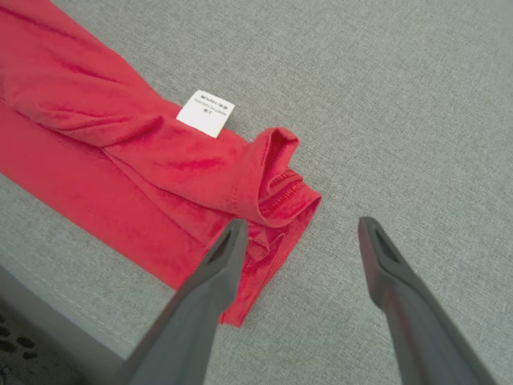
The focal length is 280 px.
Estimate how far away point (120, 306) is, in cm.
18.2
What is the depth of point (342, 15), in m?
0.244
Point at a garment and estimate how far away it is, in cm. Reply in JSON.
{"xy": [70, 113], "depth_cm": 16.5}
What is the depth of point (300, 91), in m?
0.216
